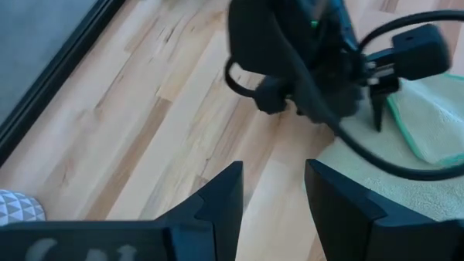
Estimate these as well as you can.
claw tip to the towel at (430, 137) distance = 27.1 centimetres
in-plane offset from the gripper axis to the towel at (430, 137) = 20.0 centimetres to the right and 5.5 centimetres down
